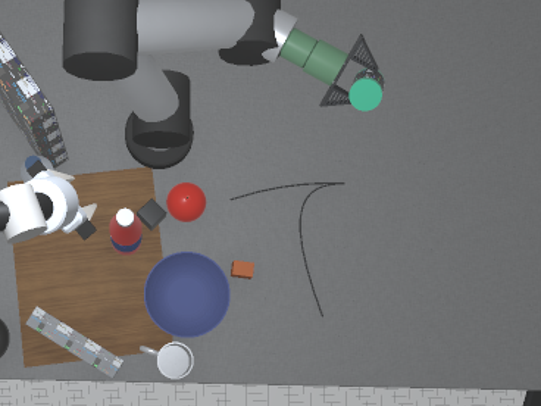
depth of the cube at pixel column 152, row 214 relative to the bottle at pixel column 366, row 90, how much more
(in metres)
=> Something like 0.22 m.
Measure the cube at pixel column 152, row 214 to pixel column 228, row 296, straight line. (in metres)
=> roughly 0.22 m
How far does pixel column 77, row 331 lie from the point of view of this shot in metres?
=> About 1.44 m from the camera.
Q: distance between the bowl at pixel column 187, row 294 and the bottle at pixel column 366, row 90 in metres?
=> I get 0.53 m.
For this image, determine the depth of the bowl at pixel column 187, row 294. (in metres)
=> 1.53 m, roughly.
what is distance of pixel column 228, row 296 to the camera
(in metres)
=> Estimated at 1.50 m.
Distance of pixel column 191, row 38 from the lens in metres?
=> I'd estimate 1.20 m.
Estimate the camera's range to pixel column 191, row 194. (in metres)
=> Around 1.50 m.
